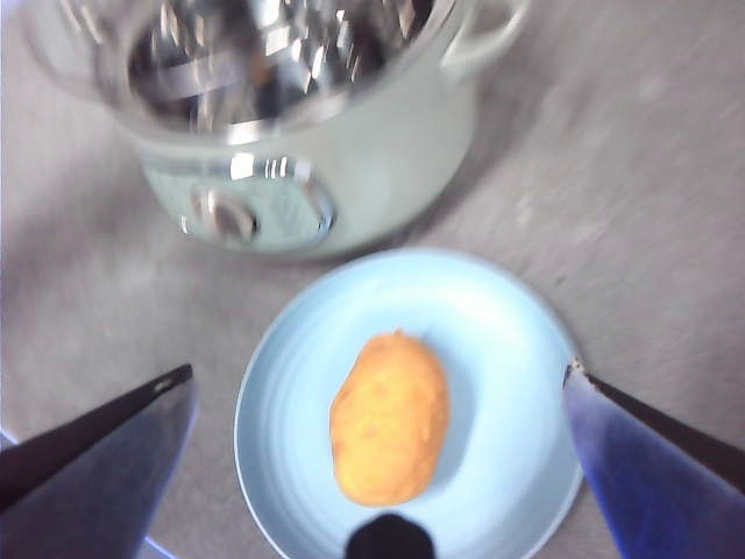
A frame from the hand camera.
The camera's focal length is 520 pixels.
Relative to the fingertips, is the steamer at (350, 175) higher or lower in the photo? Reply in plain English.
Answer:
The steamer at (350, 175) is higher in the photo.
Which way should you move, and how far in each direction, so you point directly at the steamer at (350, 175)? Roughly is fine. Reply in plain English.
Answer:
About 18 mm to the left and 17 mm up.
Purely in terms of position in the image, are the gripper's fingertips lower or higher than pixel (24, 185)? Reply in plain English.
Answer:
The gripper's fingertips are lower in the image.
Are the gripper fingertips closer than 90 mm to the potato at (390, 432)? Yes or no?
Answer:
no
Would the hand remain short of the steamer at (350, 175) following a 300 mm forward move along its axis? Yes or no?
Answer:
no
